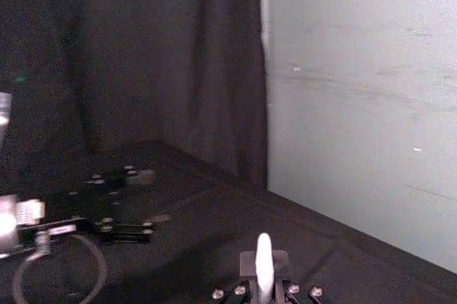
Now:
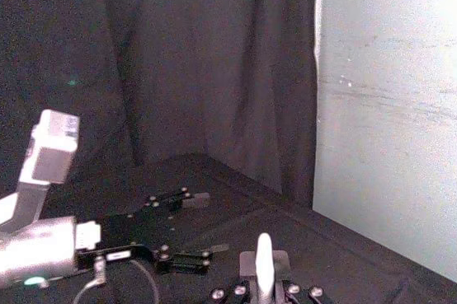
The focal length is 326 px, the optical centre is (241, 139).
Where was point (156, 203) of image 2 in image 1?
[100, 181]
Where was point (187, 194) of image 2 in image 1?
[131, 172]
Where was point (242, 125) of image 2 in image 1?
[196, 112]
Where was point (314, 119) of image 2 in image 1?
[265, 104]
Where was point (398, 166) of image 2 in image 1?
[342, 145]
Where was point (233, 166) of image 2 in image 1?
[190, 152]
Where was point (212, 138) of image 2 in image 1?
[167, 126]
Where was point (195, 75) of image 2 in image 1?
[146, 63]
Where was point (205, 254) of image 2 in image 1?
[147, 224]
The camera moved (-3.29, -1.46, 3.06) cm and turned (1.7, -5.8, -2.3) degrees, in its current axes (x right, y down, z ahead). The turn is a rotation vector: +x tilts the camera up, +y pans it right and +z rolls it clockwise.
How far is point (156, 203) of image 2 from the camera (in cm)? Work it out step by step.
Same point in image 1: (100, 181)
Lens distortion: small
Corrected for the turn = (100, 181) rotated by (-1.7, 5.8, 2.3) degrees = (136, 184)
Shift in x = 136 - 156 = -20 px
Pixels from centre = 136 - 241 = -105 px
Depth = (focal length · move right - pixels from centre · move ahead) / shift = (326 · (-3.29) - (-105) · 3.06) / (-20) = (-1072.54 - (-321.3)) / (-20) = -751.24 / (-20) = 37.6 cm
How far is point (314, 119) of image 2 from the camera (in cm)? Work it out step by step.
Same point in image 1: (265, 104)
Lens distortion: small
Corrected for the turn = (265, 104) rotated by (-1.7, 5.8, 2.3) degrees = (300, 115)
Shift in x = 300 - 314 = -14 px
Pixels from centre = 300 - 241 = 59 px
Depth = (focal length · move right - pixels from centre · move ahead) / shift = (326 · (-3.29) - 59 · 3.06) / (-14) = (-1072.54 - 180.54) / (-14) = -1253.08 / (-14) = 89.5 cm
